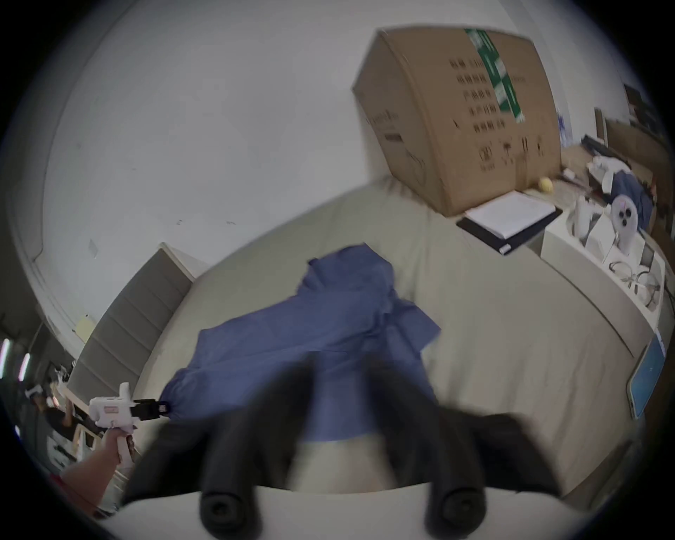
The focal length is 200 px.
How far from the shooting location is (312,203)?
1032mm

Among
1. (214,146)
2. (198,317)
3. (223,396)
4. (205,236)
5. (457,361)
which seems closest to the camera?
(457,361)

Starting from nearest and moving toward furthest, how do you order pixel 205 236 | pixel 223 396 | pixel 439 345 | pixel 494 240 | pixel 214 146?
pixel 439 345 → pixel 223 396 → pixel 494 240 → pixel 214 146 → pixel 205 236

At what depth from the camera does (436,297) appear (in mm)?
308

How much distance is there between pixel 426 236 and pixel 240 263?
843 mm

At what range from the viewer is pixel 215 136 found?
2.503ft

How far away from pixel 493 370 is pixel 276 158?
1100mm

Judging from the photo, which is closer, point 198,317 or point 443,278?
point 443,278

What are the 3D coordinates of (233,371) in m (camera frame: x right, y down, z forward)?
(-0.210, 0.205, 0.340)

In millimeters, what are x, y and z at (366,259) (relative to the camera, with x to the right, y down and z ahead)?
(66, -24, 444)

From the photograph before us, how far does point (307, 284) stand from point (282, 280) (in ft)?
0.425

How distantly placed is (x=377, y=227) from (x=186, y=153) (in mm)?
1120

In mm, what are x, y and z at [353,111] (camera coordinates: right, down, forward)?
(79, -757, 754)

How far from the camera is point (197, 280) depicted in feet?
3.930

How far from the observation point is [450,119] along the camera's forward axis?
1.016ft

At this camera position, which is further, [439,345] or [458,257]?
[458,257]

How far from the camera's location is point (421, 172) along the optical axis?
1.650ft

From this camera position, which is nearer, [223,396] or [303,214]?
[223,396]

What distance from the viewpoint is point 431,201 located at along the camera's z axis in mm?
525

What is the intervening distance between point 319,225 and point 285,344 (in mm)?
529

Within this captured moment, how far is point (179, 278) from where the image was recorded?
1.130 meters

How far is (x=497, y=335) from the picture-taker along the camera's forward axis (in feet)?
0.686

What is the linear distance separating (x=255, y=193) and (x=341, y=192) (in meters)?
0.467
